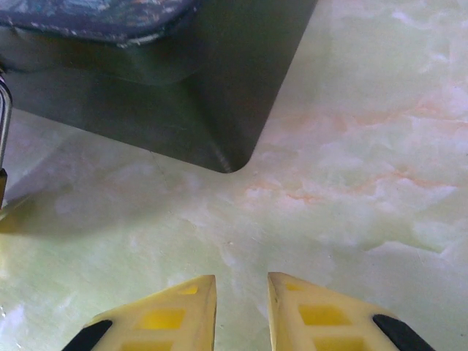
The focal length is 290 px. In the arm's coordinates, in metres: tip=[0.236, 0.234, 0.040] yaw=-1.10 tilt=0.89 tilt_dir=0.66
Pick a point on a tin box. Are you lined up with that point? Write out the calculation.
Tin box: pixel (184, 95)
Where the gripper would land, going straight down: (257, 292)
Offset right in the image ≈ -0.010 m
Offset up in the image ≈ 0.056 m
Image right, in the arm's axes = (cos(yaw), sin(yaw)) = (cos(-1.10), sin(-1.10)) = (0.454, -0.891)
Image up, in the arm's axes = (-sin(yaw), cos(yaw)) = (0.891, 0.454)
Move = offset right · image right + offset up · image up = -0.010 · (0.454, -0.891) + 0.056 · (0.891, 0.454) = (0.045, 0.034) m
New position = tip + move = (0.236, 0.234) + (0.045, 0.034) = (0.281, 0.268) m
Length of the move = √(0.045² + 0.034²) = 0.056 m
Lined up (within 0.02 m)? 0.056 ≥ 0.02, so no
